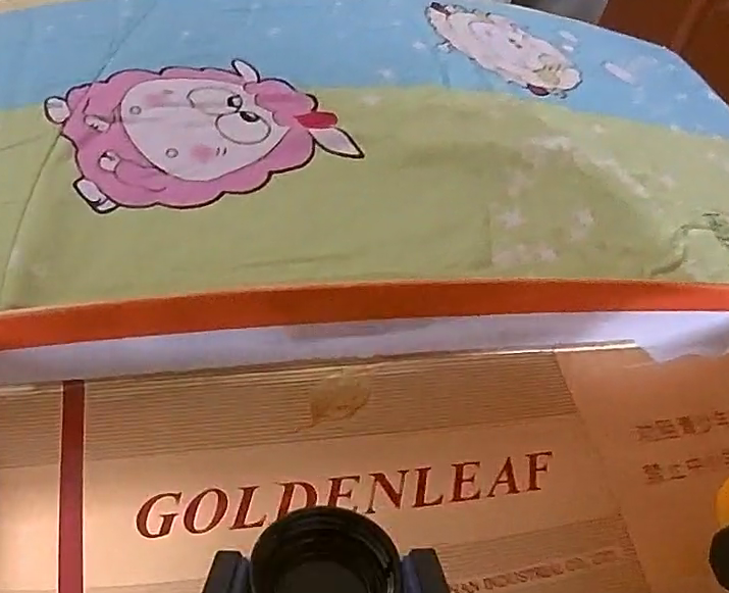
Q1. Find the real distance, not the image one, between the surface at (301, 264) and the surface at (608, 372). Measure in cm. Round it. Tell me briefly.
A1. The 3D distance between the surface at (301, 264) and the surface at (608, 372) comes to 11 centimetres.

Q2. How far does the surface at (411, 563) lie from the point of view of this shot in cm? Round it. Tell me briefly.
A2. The z-distance from the camera to the surface at (411, 563) is 11 centimetres.

Q3. need distance the surface at (492, 539) to the surface at (559, 343)
Measure in cm. Round it. Tell me briefly.
A3. A string stretched from the surface at (492, 539) to the surface at (559, 343) would measure 7 centimetres.

